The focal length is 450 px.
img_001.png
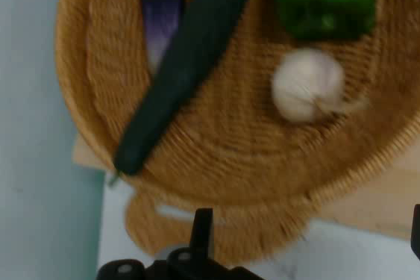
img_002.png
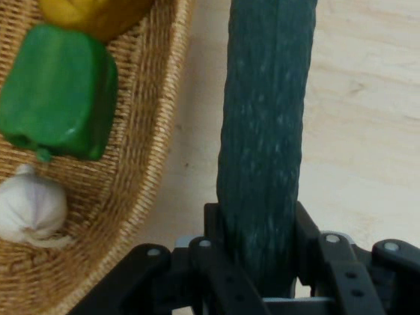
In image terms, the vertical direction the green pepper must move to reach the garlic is down.
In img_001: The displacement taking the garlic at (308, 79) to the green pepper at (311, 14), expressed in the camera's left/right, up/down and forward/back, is 0.1 inches to the right, 1.6 inches up and 0.0 inches back.
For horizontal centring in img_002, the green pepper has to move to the right.
